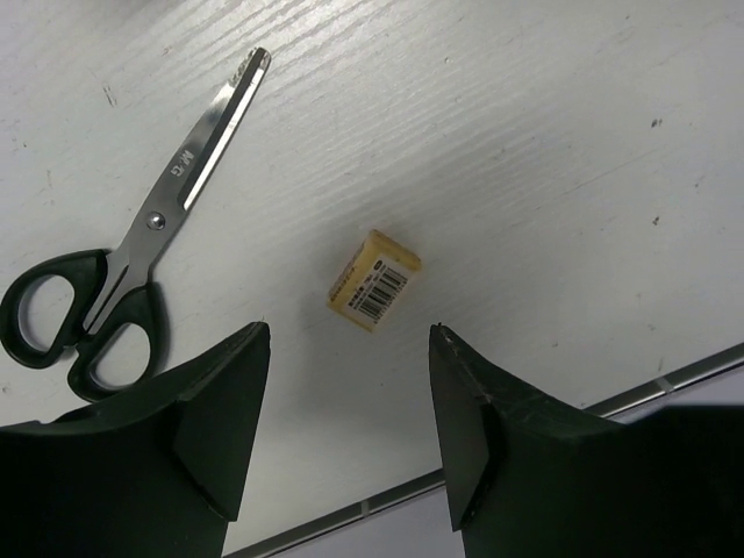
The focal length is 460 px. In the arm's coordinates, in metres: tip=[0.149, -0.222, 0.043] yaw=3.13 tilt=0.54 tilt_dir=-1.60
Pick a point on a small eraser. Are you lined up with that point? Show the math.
Small eraser: pixel (378, 273)
Where the gripper would land: (348, 309)
Gap right in the picture ≈ 0.011 m
Gap up in the picture ≈ 0.014 m
Picture right, in the arm's axes = (cos(yaw), sin(yaw)) = (cos(3.13), sin(3.13)) = (-1.000, 0.012)
Picture up, in the arm's axes = (-sin(yaw), cos(yaw)) = (-0.012, -1.000)
Move = gap right · picture right + gap up · picture up = 0.011 · (-1.000, 0.012) + 0.014 · (-0.012, -1.000) = (-0.011, -0.014) m
Goal = tip + move = (0.149, -0.222) + (-0.011, -0.014) = (0.138, -0.236) m
Distance to move = √((-0.011)² + (-0.014)²) = 0.018 m
Lined up (within 0.02 m)? 0.018 < 0.02, so yes
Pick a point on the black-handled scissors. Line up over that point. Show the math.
Black-handled scissors: pixel (117, 295)
Where the gripper would land: (348, 309)
Gap right in the picture ≈ -0.091 m
Gap up in the picture ≈ 0.002 m
Picture right, in the arm's axes = (cos(yaw), sin(yaw)) = (cos(3.13), sin(3.13)) = (-1.000, 0.012)
Picture up, in the arm's axes = (-sin(yaw), cos(yaw)) = (-0.012, -1.000)
Move = gap right · picture right + gap up · picture up = -0.091 · (-1.000, 0.012) + 0.002 · (-0.012, -1.000) = (0.091, -0.003) m
Goal = tip + move = (0.149, -0.222) + (0.091, -0.003) = (0.240, -0.225) m
Distance to move = √(0.091² + (-0.003)²) = 0.091 m
Lined up already (within 0.02 m)? 0.091 ≥ 0.02, so no
